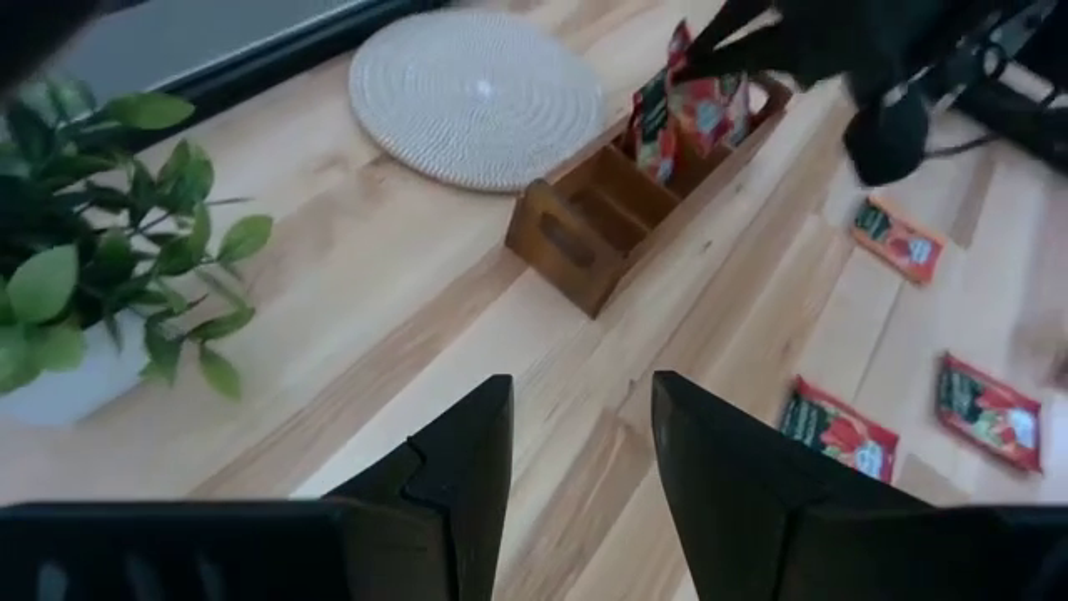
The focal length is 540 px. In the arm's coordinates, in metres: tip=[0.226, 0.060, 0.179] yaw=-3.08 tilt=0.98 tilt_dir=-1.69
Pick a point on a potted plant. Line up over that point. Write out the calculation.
Potted plant: at (100, 251)
Spot straight below the gripper: (456, 561)
Gap right in the image ≈ -0.156 m
Gap up in the image ≈ 0.086 m
Image right, in the arm's axes = (cos(yaw), sin(yaw)) = (cos(-3.08), sin(-3.08)) = (-0.998, -0.062)
Image up, in the arm's axes = (-sin(yaw), cos(yaw)) = (0.062, -0.998)
Move = gap right × image right + gap up × image up = -0.156 × (-0.998, -0.062) + 0.086 × (0.062, -0.998) = (0.161, -0.076) m
New position = tip + move = (0.226, 0.060) + (0.161, -0.076) = (0.387, -0.016) m
Length of the move = √(0.161² + (-0.076)²) = 0.178 m
Lined up already (within 0.02 m)? 0.178 ≥ 0.02, so no
